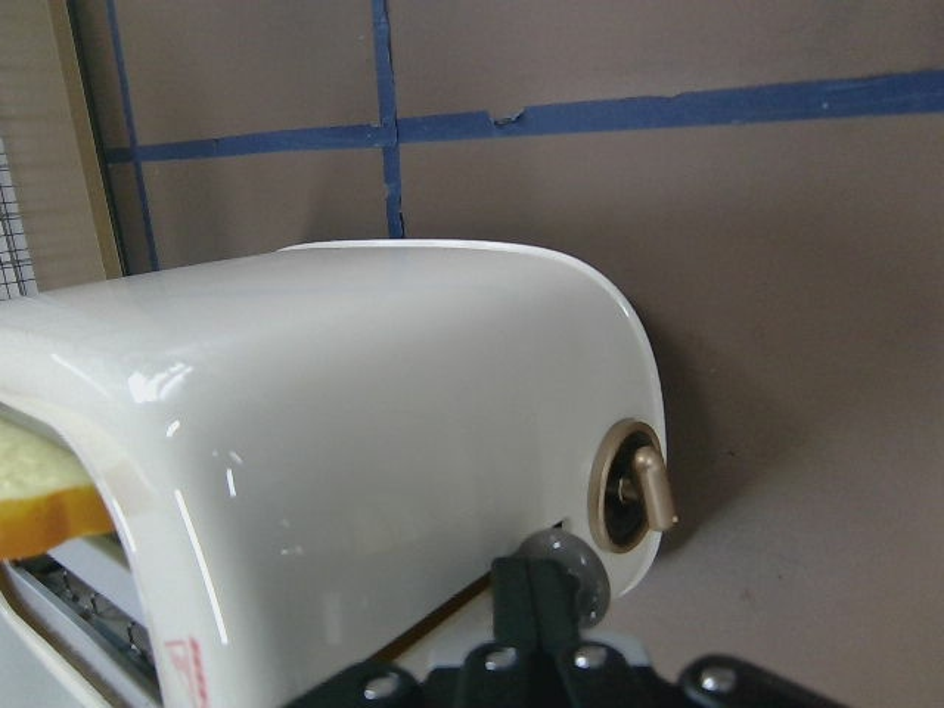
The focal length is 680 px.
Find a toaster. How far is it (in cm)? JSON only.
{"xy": [313, 428], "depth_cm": 13.7}
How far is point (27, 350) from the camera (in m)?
0.166
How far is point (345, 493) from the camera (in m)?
0.136
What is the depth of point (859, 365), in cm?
19.3
